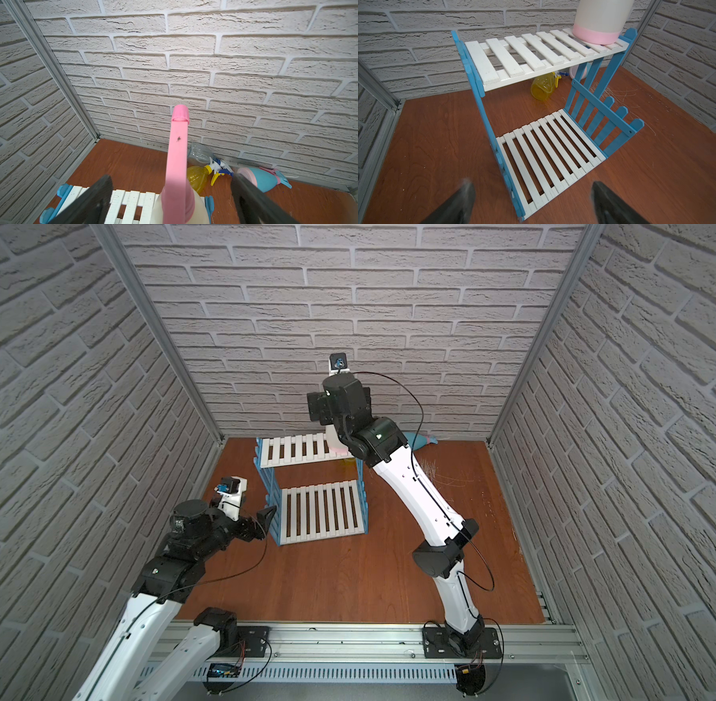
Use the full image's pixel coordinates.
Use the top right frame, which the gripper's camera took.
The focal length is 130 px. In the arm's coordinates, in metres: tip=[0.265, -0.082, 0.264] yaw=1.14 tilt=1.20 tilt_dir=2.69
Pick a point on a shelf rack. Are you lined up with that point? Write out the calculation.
Shelf rack: pixel (532, 56)
Spot straight below the gripper: (527, 219)
Offset right in the image ≈ -0.005 m (measured parallel to the ground, though from here the point appears right of the landing spot)
Offset up in the image ≈ 0.152 m
Image right, in the arm's axes = (cos(yaw), sin(yaw)) = (cos(1.14), sin(1.14)) = (0.418, 0.909)
Image up, in the arm's axes = (-sin(yaw), cos(yaw)) = (-0.909, 0.418)
Move = offset right × image right + offset up × image up = -0.005 × (0.418, 0.909) + 0.152 × (-0.909, 0.418) = (-0.140, 0.059) m
Target = tip + move = (0.265, -0.082) + (-0.140, 0.059) = (0.125, -0.023) m
Length of the move = √((-0.140)² + 0.059²) = 0.152 m
Lined up (within 0.02 m)? 0.152 ≥ 0.02, so no
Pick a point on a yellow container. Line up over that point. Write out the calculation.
Yellow container: pixel (542, 89)
Spot straight below the gripper: (527, 219)
Offset right in the image ≈ 0.042 m
Offset up in the image ≈ 0.373 m
Image right, in the arm's axes = (cos(yaw), sin(yaw)) = (cos(1.14), sin(1.14)) = (0.418, 0.909)
Image up, in the arm's axes = (-sin(yaw), cos(yaw)) = (-0.909, 0.418)
Move = offset right × image right + offset up × image up = 0.042 × (0.418, 0.909) + 0.373 × (-0.909, 0.418) = (-0.322, 0.194) m
Target = tip + move = (0.265, -0.082) + (-0.322, 0.194) = (-0.057, 0.112) m
Length of the move = √((-0.322)² + 0.194²) = 0.376 m
Lined up to begin with (within 0.02 m)? 0.376 ≥ 0.02, so no
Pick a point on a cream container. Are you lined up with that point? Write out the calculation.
Cream container: pixel (600, 17)
Spot straight below the gripper: (527, 219)
Offset right in the image ≈ 0.098 m
Offset up in the image ≈ 0.209 m
Image right, in the arm's axes = (cos(yaw), sin(yaw)) = (cos(1.14), sin(1.14)) = (0.418, 0.909)
Image up, in the arm's axes = (-sin(yaw), cos(yaw)) = (-0.909, 0.418)
Move = offset right × image right + offset up × image up = 0.098 × (0.418, 0.909) + 0.209 × (-0.909, 0.418) = (-0.149, 0.176) m
Target = tip + move = (0.265, -0.082) + (-0.149, 0.176) = (0.116, 0.094) m
Length of the move = √((-0.149)² + 0.176²) = 0.231 m
Lined up (within 0.02 m)? 0.231 ≥ 0.02, so no
